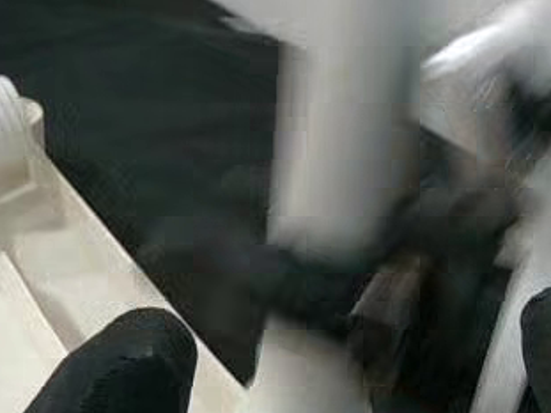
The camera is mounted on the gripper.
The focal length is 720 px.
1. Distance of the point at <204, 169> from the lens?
520 millimeters
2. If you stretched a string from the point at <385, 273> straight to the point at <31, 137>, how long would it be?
296 millimeters
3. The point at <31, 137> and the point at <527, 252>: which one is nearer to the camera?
the point at <527, 252>
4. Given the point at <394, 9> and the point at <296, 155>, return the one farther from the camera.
the point at <296, 155>
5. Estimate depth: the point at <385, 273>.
186 millimeters
